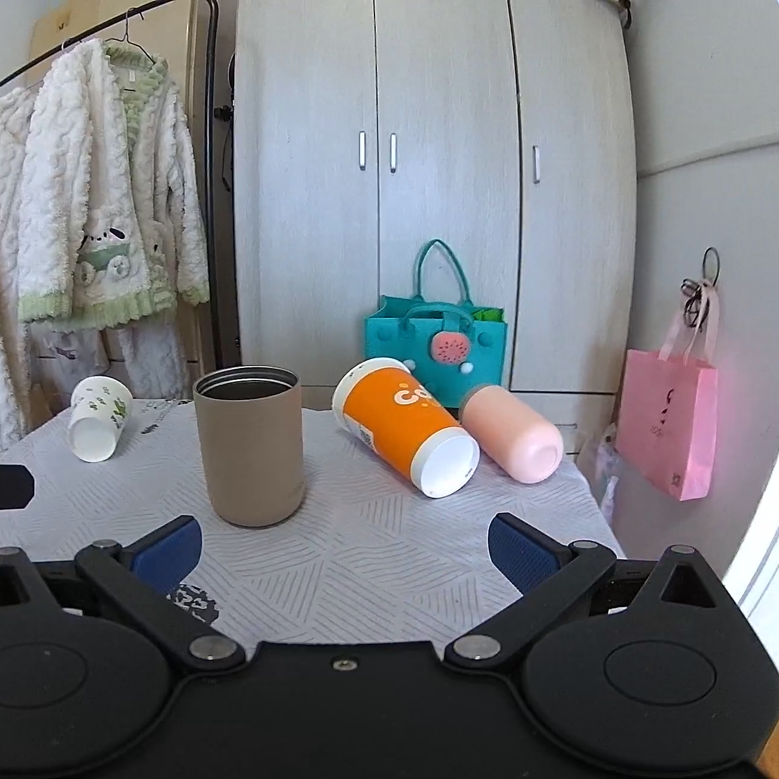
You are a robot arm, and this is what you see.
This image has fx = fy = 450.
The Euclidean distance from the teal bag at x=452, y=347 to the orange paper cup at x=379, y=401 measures 52.7 centimeters.
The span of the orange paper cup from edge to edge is 6.7 centimeters.
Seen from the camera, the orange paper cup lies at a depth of 38.2 centimeters.
